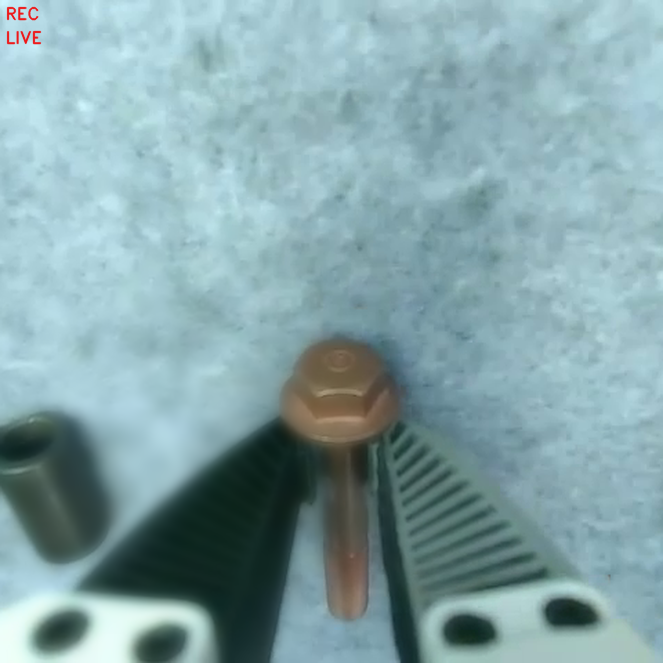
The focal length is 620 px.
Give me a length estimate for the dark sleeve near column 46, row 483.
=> about 36 mm
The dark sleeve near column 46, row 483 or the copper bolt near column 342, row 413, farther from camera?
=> the dark sleeve
